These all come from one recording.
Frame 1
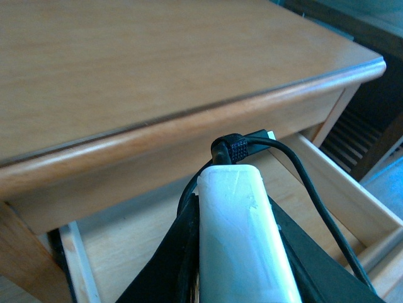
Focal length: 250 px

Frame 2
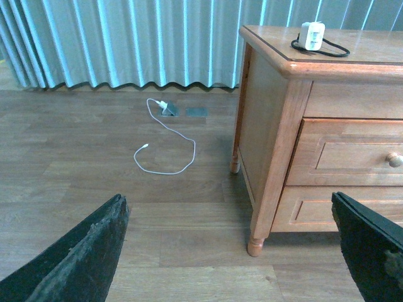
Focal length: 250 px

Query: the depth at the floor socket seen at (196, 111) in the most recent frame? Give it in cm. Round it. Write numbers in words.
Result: One hundred forty-seven centimetres
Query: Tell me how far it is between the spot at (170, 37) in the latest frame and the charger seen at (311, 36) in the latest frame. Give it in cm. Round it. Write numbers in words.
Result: One hundred thirty-eight centimetres
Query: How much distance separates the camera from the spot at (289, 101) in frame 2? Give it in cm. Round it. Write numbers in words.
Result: Forty centimetres
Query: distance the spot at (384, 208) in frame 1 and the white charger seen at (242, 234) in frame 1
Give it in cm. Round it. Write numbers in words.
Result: Thirty-three centimetres
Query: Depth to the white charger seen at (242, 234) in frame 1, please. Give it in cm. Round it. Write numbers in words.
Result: Seven centimetres
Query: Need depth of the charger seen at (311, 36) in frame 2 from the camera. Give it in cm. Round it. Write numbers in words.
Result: Thirty-eight centimetres
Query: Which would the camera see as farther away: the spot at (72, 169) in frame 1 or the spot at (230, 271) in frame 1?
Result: The spot at (72, 169) in frame 1
